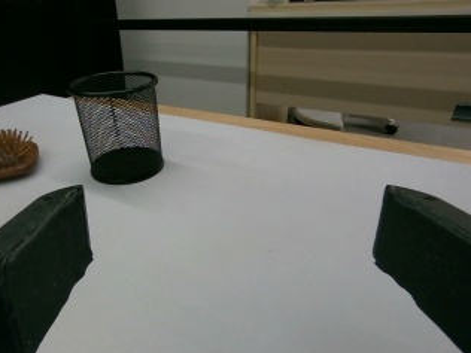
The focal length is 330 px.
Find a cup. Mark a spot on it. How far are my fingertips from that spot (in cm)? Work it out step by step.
Where the fingertips would meet: pixel (227, 197), depth: about 11.2 cm
Cup: pixel (114, 94), depth: about 29.1 cm
Forward = object depth - fingertip depth = 29.1 - 11.2 = 17.9 cm
Right of the fingertips: about -8.7 cm
Down from the fingertips: about -8.2 cm
Straight-line distance = sqrt(forward^2 + right^2 + down^2) = sqrt(17.9^2 + (-8.7)^2 + (-8.2)^2) = 21.5 cm
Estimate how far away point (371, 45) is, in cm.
121.6
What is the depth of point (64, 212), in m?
0.080
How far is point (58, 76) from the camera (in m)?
1.582
